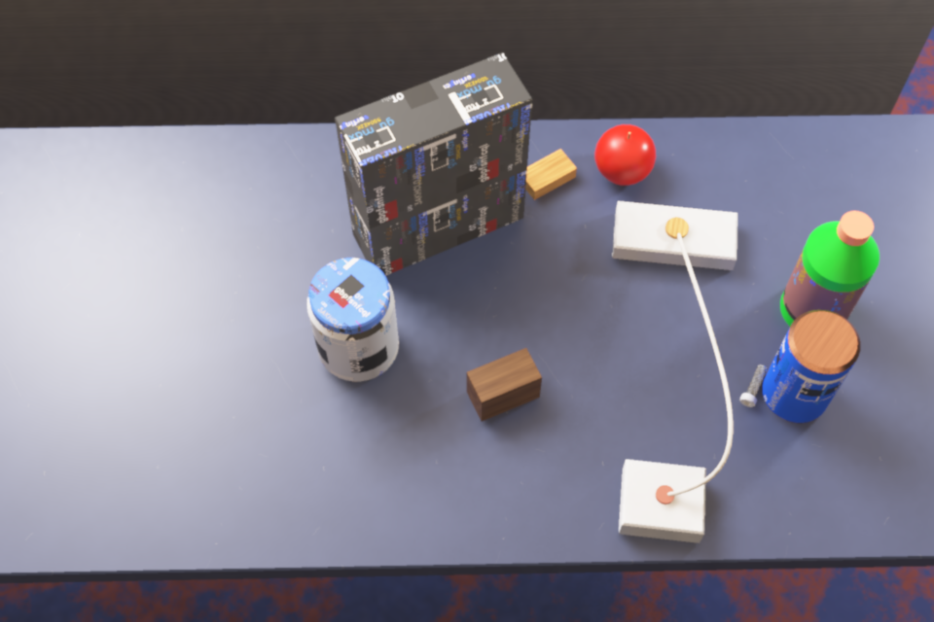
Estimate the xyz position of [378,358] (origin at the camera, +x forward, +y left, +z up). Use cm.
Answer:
(122.8, 8.6, -4.6)

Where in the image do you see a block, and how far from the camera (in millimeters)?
(504, 384), 1210 millimeters

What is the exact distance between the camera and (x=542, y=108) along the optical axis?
192.5 cm

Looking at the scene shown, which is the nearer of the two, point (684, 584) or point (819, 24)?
point (819, 24)

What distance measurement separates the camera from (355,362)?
1.218 meters

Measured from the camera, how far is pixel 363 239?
1.290 metres

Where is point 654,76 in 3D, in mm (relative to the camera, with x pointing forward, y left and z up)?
(1861, -277, 348)

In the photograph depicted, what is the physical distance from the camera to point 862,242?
1.159 metres

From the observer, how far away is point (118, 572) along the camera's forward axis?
1.173 meters

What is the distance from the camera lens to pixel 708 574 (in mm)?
1953

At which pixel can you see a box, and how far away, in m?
(437, 163), 1.188 m

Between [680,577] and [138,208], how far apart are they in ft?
3.434

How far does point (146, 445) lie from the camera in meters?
1.231

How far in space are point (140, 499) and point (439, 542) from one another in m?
0.290

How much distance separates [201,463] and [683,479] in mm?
463

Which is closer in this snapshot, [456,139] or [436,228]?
[456,139]

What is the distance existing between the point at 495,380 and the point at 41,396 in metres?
0.455

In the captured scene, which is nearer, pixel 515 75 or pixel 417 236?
pixel 515 75

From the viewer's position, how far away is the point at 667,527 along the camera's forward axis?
1.161m
